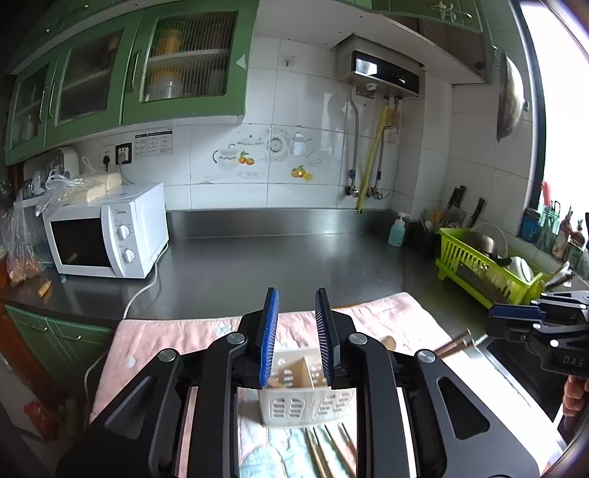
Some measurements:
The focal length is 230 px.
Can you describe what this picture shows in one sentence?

A robot gripper's dark fingers reach toward a white basket on a pink cloth in a kitchen with green cabinets, a microwave, a dark counter and a green dish rack.

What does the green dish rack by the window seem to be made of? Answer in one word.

Plastic

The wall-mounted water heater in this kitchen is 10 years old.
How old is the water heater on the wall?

10 years old

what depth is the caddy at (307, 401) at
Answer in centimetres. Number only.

22.2

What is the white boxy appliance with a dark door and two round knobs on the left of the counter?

A microwave oven

